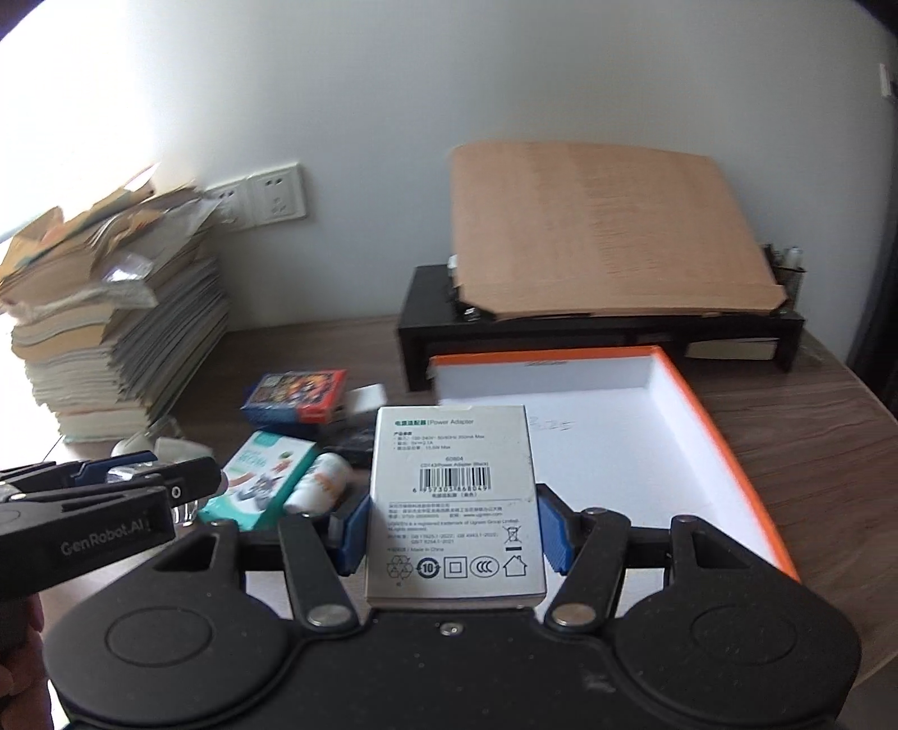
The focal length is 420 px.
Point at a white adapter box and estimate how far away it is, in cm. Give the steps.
Position in the image: (453, 528)
Endpoints: (371, 508), (536, 505)
Apparent span = √((536 - 371)² + (508 - 505)²) = 165 px
True span ≈ 5.1 cm
Depth = focal length · true span / apparent span = 420 · 5.1 / 165 = 13.0 cm
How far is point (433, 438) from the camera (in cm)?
14.0
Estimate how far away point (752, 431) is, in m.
0.337
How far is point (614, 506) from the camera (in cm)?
29.2
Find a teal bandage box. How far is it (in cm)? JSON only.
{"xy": [263, 472], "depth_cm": 31.4}
